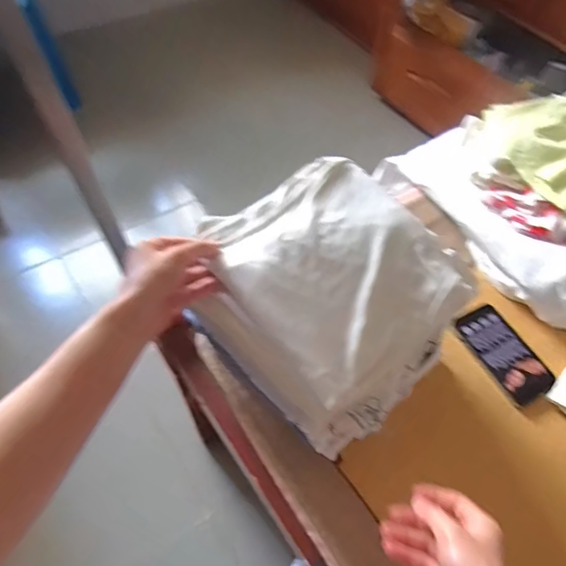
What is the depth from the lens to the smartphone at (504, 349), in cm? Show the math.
Opposite edges: (466, 313), (540, 397)
True span across the line of sight ≈ 15.2 cm
Apparent span = √((540 − 466)² + (397 − 313)²) = 112 px
Focal length ≈ 490 px
Distance = focal length × true span / apparent span = 490 × 15.2 / 112 = 66.5 cm
